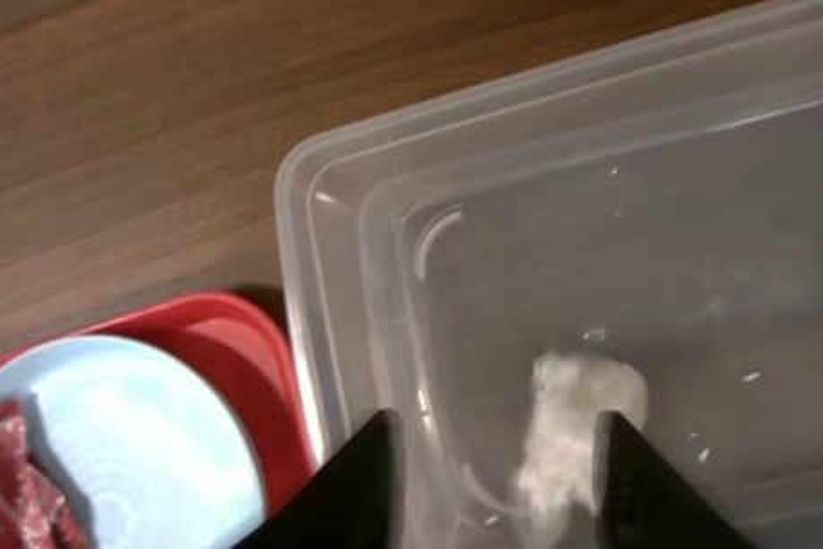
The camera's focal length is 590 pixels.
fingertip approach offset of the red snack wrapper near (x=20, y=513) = 12.5 cm.
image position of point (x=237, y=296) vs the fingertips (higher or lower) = Higher.
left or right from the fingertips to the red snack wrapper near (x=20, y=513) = Left.
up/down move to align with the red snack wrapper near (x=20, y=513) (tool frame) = 17.6 cm down.
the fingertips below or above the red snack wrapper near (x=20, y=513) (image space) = Above.
